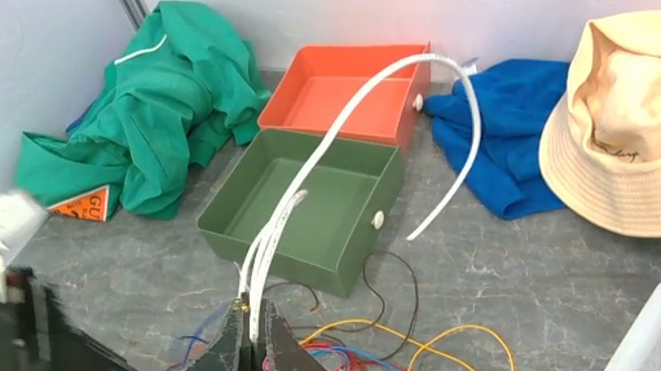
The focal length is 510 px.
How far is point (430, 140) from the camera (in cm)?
67.0
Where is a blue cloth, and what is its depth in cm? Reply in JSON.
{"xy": [519, 92], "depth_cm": 63.3}
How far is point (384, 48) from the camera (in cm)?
72.3
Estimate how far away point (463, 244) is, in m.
0.563
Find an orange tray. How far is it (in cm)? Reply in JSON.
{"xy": [324, 75], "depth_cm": 80.3}
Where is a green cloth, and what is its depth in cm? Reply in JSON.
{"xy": [171, 104], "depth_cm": 67.6}
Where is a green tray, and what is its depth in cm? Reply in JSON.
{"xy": [330, 234], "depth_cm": 62.1}
